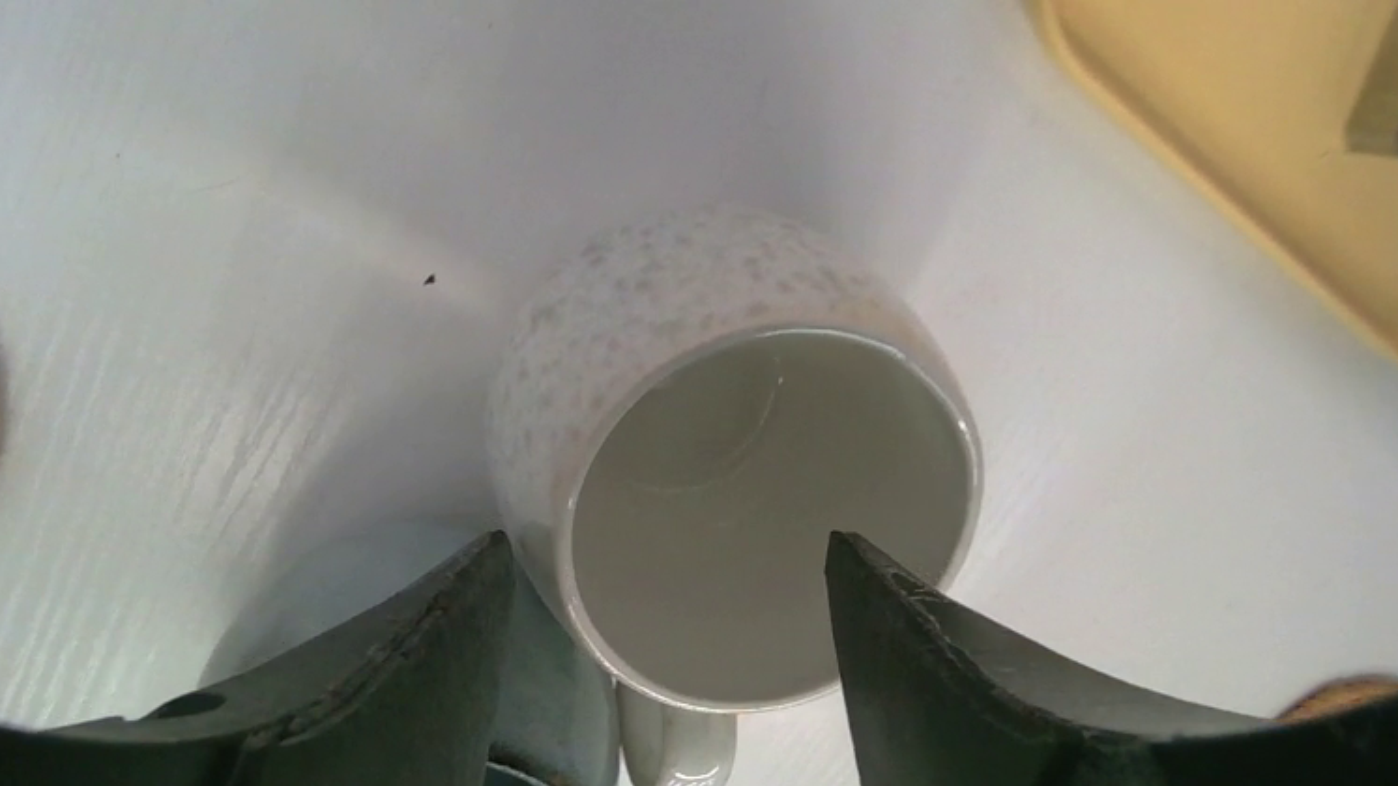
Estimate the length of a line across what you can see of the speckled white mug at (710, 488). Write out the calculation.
True size ~ 7.8 cm
Edge pixels: (532, 579), (945, 369)
Size in the image = sqrt((945 - 532)**2 + (579 - 369)**2) = 463 px
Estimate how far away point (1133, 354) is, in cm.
24.5
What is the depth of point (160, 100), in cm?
16.4
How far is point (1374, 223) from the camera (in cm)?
24.2
